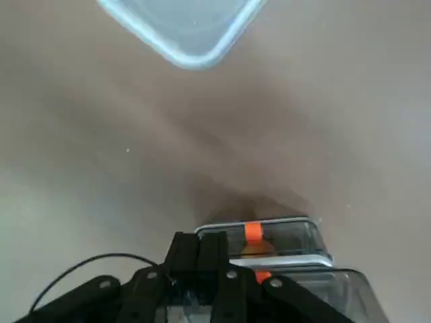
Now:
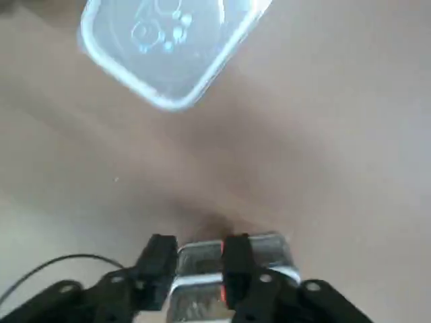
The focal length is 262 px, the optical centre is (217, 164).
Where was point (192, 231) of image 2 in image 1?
[212, 210]
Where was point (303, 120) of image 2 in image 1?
[348, 84]
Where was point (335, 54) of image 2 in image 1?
out of view
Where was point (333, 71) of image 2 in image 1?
[392, 21]
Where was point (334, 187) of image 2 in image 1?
[376, 166]
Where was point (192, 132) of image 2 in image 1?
[216, 98]
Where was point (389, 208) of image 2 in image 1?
out of view
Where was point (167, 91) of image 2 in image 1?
[187, 47]
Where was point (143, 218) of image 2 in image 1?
[157, 195]
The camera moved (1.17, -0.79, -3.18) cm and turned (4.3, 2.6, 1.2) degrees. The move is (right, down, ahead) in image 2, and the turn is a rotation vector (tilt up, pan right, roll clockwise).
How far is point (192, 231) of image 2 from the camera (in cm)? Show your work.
In image 1: (212, 210)
Lens distortion: small
Corrected for the turn = (212, 210) rotated by (-4.3, -2.6, -1.2) degrees = (201, 231)
Disparity in x = 201 - 192 = 9 px, too small to triangulate
Depth ≈ 30.4 cm
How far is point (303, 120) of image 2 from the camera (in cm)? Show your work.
In image 1: (348, 84)
Lens distortion: small
Corrected for the turn = (348, 84) rotated by (-4.3, -2.6, -1.2) degrees = (330, 104)
Disparity in x = 330 - 303 = 27 px
Pixels from centre = 330 - 217 = 113 px
Depth = (focal length * move right - pixels from centre * move ahead) / disparity = (262 * 1.17 - 113 * (-3.18)) / 27 = (306.54 - (-359.34)) / 27 = 665.88 / 27 = 24.7 cm
